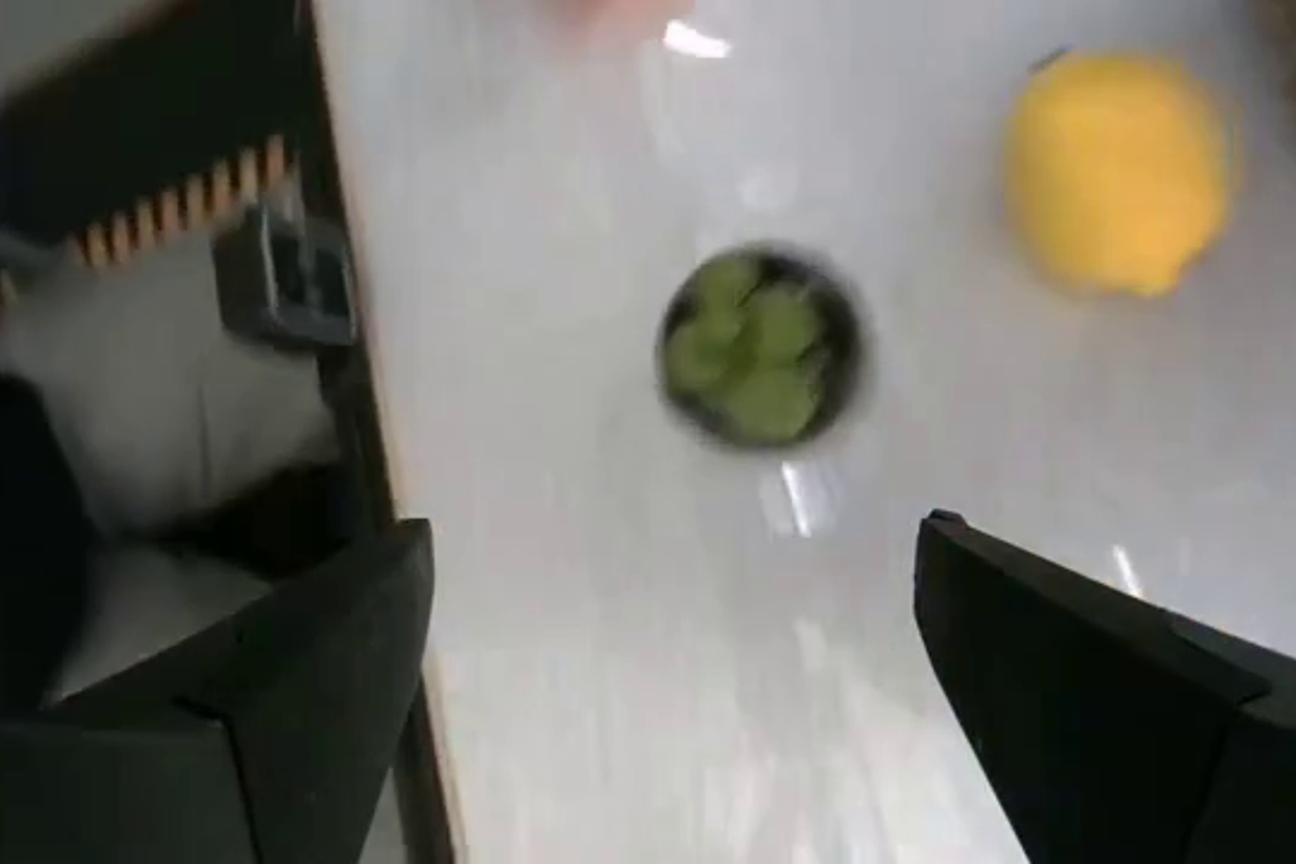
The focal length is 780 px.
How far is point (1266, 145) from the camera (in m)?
0.226
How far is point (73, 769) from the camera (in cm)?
4.2
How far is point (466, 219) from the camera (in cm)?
31.4
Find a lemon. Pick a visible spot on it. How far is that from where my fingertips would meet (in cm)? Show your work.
Where the fingertips would meet: pixel (690, 558), depth ≈ 10.9 cm
Lemon: pixel (1117, 142), depth ≈ 20.2 cm
Forward = object depth - fingertip depth = 20.2 - 10.9 = 9.3 cm
Right of the fingertips ≈ 12.1 cm
Down from the fingertips ≈ -9.2 cm
Total distance = √(forward² + right² + down²) = √(9.3² + 12.1² + (-9.2)²) = 17.8 cm
